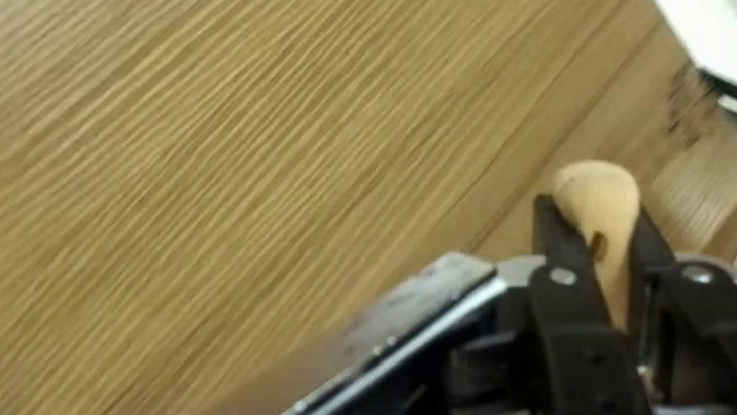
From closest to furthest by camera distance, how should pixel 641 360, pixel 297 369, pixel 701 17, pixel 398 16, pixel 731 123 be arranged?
pixel 297 369, pixel 641 360, pixel 398 16, pixel 731 123, pixel 701 17

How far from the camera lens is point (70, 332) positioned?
26.6cm

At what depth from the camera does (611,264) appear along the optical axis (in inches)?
5.67

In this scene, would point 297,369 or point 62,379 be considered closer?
point 297,369

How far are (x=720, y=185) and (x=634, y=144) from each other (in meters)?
0.063

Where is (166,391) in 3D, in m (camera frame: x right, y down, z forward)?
(-0.070, 0.065, 0.280)

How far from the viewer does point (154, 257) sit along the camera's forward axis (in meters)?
0.273

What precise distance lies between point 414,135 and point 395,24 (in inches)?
1.79

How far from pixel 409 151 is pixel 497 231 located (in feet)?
0.182

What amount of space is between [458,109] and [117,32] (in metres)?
0.132

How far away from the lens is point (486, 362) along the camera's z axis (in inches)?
4.70

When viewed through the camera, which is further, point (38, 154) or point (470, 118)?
point (470, 118)

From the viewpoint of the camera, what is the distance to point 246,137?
280mm

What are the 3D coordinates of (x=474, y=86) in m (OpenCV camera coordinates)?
(0.045, -0.052, 0.311)

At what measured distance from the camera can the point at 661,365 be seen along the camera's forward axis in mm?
128

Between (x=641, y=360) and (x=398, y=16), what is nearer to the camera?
(x=641, y=360)

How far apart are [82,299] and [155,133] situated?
0.198ft

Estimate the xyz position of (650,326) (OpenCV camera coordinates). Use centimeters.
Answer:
(5.2, 2.2, 13.1)

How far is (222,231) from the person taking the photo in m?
0.281

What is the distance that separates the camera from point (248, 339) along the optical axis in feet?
0.946

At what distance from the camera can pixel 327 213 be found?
11.58 inches

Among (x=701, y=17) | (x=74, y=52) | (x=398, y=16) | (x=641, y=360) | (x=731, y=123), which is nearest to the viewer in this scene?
(x=641, y=360)

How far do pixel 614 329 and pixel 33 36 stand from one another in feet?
0.714
